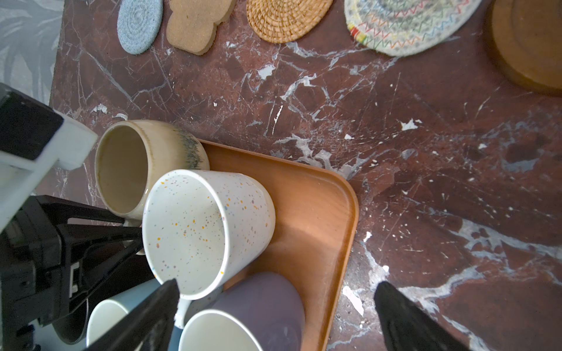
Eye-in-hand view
what correction lines the end effector up with the grey-blue coaster near [139, 18]? horizontal and vertical
No need to be exact.

left by 21 cm / up by 16 cm

Advance the TCP 19 cm along its approach direction: would it remain short of the speckled mug near [209, 212]? Reply YES or NO.

NO

How far ahead, along the approach direction, is the grey-blue coaster near [139, 18] from the gripper fingers? No need to be exact.

about 33 cm

What advance is still needed to bring the fingertips level with the tray near [305, 254]? No need to be exact.

about 9 cm

The gripper must shift which way to line up with the speckled mug near [209, 212], left or right?

left

